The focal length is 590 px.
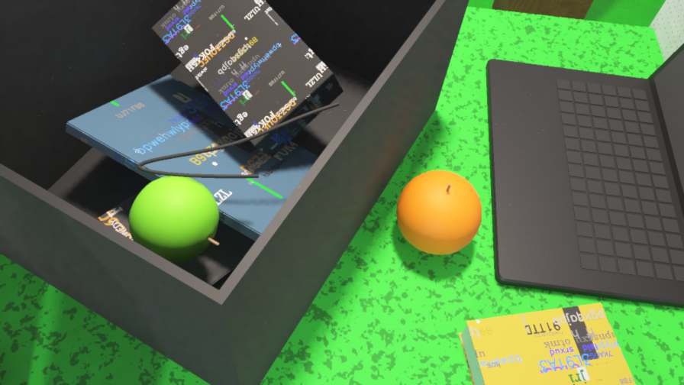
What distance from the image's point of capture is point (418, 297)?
1.889 ft

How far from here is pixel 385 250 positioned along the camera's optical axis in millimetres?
602

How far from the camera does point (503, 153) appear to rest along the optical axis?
667mm

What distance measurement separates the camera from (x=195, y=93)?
2.148 feet

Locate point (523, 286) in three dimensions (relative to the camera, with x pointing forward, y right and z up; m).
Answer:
(0.587, 0.179, -0.093)

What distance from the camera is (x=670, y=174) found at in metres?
0.669

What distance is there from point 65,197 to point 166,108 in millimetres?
137

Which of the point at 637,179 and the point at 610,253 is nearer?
the point at 610,253

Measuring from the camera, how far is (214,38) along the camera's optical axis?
0.570 meters

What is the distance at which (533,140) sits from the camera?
0.681 m

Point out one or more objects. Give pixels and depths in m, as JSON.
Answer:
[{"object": "box", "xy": [250, 66], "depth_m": 0.561}, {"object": "book", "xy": [191, 127], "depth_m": 0.603}, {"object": "laptop", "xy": [588, 180], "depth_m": 0.654}]

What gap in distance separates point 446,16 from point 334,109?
0.212 m

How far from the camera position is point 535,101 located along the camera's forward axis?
71.6 centimetres

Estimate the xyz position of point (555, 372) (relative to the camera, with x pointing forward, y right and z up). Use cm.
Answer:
(51.3, 18.4, -15.5)

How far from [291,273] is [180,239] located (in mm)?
95

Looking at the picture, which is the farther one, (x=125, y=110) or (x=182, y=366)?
(x=125, y=110)

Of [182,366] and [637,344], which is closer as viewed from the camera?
[182,366]

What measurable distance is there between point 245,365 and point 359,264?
0.606 feet
